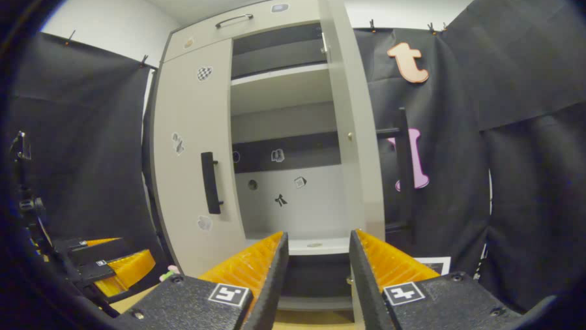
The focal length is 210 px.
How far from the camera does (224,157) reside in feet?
1.418

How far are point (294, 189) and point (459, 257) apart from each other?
39.66 inches

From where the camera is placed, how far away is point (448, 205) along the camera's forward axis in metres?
0.780

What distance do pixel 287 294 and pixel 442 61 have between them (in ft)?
4.639

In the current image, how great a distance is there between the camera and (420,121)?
2.644ft

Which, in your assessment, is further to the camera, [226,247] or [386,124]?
[386,124]

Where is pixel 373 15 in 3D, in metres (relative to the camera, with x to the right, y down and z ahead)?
(0.455, -1.006, 0.869)

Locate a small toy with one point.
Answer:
(173, 271)

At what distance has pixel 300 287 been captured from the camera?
1.980 ft

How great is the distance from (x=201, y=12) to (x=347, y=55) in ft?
6.142

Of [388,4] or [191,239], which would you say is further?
[388,4]

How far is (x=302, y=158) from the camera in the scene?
0.649m

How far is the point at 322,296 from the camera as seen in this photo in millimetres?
563

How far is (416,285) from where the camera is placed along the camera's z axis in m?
0.062

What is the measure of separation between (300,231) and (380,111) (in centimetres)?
65.7

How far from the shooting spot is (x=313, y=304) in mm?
514

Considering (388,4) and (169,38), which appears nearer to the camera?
(169,38)

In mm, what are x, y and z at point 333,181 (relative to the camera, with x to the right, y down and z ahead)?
(124, 59, 633)
